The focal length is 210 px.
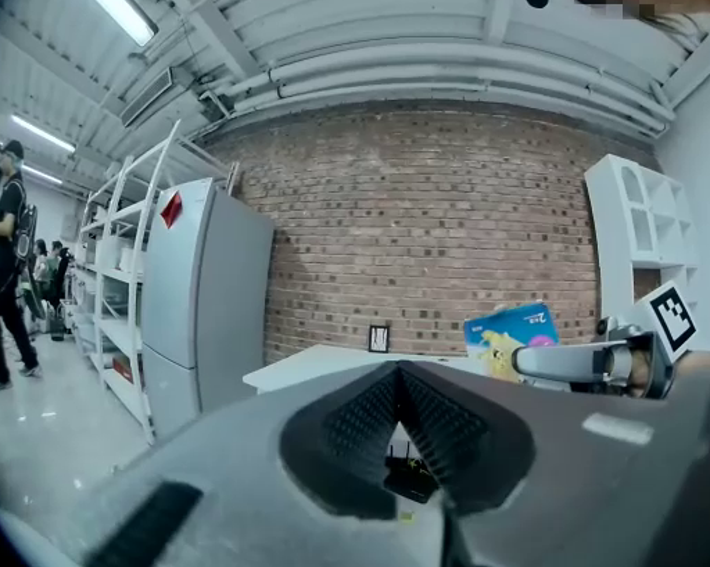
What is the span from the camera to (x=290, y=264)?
4.550ft

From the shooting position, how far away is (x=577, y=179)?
84.7 cm

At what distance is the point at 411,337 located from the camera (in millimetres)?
1148

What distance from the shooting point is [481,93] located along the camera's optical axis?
3.357ft

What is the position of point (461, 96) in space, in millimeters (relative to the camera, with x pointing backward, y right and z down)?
(-1104, 767, -1444)

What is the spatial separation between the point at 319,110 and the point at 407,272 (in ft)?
5.056

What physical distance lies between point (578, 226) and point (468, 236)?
80.9 cm

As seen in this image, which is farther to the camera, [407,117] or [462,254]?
[407,117]

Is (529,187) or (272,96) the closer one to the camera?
(529,187)

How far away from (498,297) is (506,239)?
354 mm

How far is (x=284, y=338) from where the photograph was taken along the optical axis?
53.97 inches

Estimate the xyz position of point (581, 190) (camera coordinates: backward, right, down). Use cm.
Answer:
(-83.9, 153.2, -61.0)

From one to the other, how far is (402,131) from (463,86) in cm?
57.6

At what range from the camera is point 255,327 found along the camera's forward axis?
1269 millimetres

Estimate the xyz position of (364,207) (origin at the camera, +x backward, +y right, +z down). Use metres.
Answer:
(-1.266, 0.049, -0.480)

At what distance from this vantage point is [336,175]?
1336mm

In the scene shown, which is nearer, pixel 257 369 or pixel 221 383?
pixel 221 383

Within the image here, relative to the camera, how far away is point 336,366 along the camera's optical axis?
3.115ft

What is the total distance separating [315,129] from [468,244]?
145.0 centimetres

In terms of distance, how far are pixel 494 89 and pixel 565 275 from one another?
1.394 m

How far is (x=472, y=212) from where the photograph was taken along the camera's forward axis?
1.074 meters
